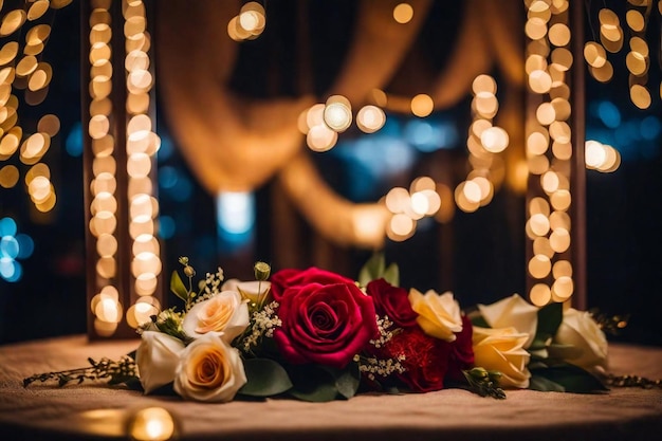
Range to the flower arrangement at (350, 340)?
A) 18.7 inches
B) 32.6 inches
B

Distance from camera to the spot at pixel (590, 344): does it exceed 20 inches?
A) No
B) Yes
B

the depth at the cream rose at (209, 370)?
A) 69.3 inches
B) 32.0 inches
B

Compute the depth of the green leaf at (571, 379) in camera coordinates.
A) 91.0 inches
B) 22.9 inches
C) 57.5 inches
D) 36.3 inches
D

